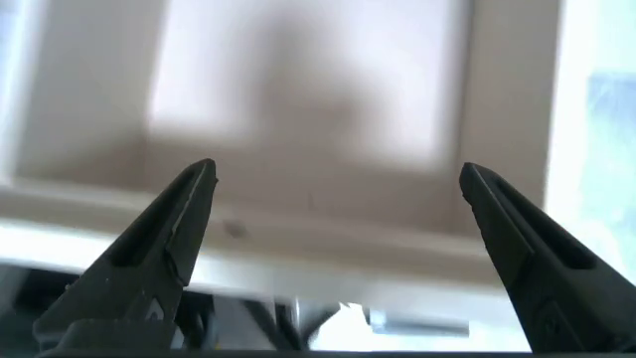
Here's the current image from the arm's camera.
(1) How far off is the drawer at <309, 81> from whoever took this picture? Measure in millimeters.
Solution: 342 millimeters
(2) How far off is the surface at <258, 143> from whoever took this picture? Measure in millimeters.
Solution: 342 millimeters
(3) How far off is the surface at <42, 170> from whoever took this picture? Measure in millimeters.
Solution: 228 millimeters
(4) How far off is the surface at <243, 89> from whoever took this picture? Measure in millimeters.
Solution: 346 millimeters
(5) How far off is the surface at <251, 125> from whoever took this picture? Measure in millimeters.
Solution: 343 millimeters
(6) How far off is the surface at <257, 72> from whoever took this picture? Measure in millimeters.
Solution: 346 millimeters
